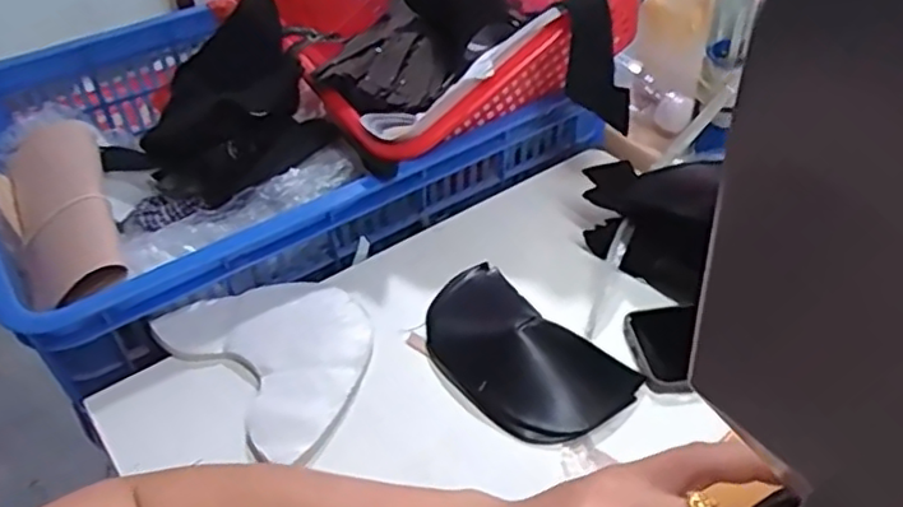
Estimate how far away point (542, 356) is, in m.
0.536
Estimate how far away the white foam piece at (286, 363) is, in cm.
56.9
